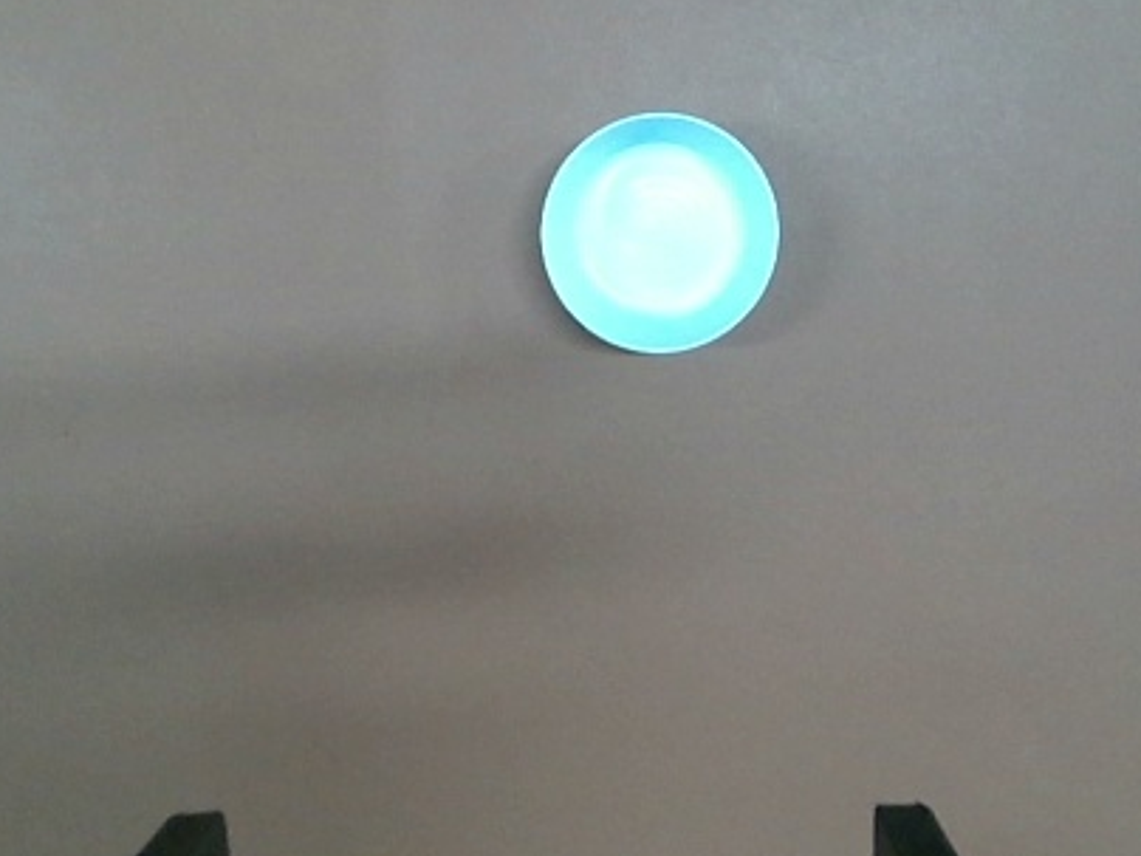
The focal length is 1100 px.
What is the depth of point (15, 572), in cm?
64.6
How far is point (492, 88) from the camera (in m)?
0.579
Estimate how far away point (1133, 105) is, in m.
0.571
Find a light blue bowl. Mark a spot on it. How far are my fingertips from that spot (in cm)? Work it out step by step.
Where the fingertips would meet: pixel (553, 826), depth ≈ 16.4 cm
Light blue bowl: pixel (659, 210), depth ≈ 58.2 cm
Forward = object depth - fingertip depth = 58.2 - 16.4 = 41.8 cm
Right of the fingertips ≈ 2.9 cm
Down from the fingertips ≈ -17.6 cm
Straight-line distance = sqrt(forward^2 + right^2 + down^2) = sqrt(41.8^2 + 2.9^2 + (-17.6)^2) = 45.4 cm
